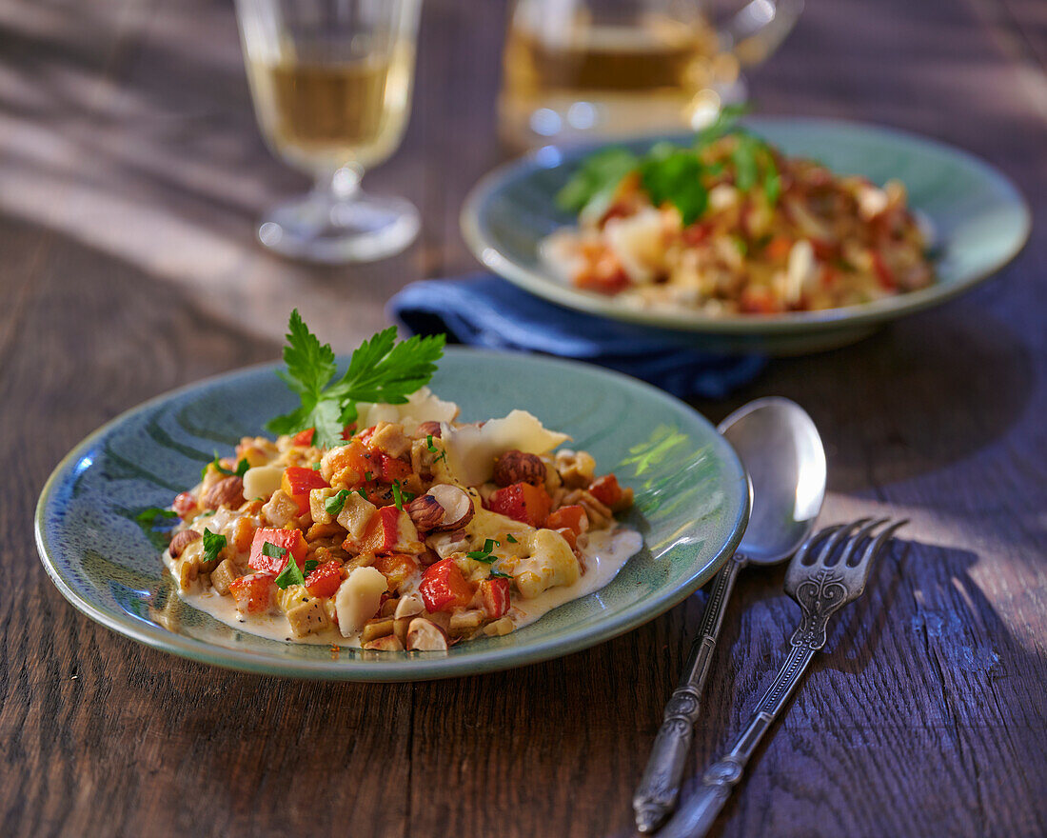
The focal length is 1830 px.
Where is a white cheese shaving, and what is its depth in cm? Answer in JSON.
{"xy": [494, 444], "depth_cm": 60.3}
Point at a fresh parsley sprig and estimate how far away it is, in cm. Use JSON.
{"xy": [673, 170], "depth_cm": 83.3}
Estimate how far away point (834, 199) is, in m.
0.84
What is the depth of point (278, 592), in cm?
56.2
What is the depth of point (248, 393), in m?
0.67
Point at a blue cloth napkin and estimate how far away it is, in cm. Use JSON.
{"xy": [566, 334], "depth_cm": 79.9}
